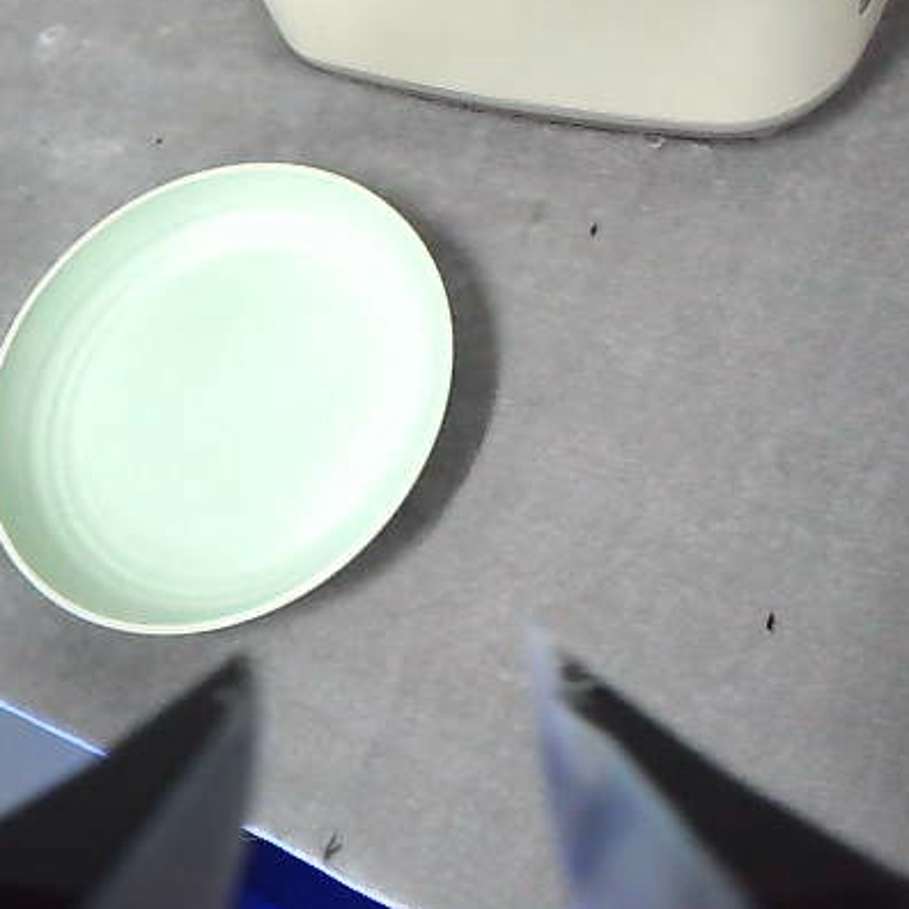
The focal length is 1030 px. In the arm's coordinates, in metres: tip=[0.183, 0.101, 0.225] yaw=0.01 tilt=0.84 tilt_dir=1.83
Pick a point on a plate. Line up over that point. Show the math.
Plate: at (214, 405)
Where the gripper would land: (579, 841)
Error right in the picture: about -0.133 m
Error up in the picture: about 0.165 m
Picture right, in the arm's axes = (cos(yaw), sin(yaw)) = (cos(0.01), sin(0.01)) = (1.000, 0.010)
Picture up, in the arm's axes = (-sin(yaw), cos(yaw)) = (-0.010, 1.000)
Move = error right * picture right + error up * picture up = -0.133 * (1.000, 0.010) + 0.165 * (-0.010, 1.000) = (-0.135, 0.164) m
New position = tip + move = (0.183, 0.101) + (-0.135, 0.164) = (0.048, 0.265) m
Length of the move = sqrt((-0.135)^2 + 0.164^2) = 0.212 m
Lined up before the move (within 0.02 m)? 0.212 >= 0.02, so no
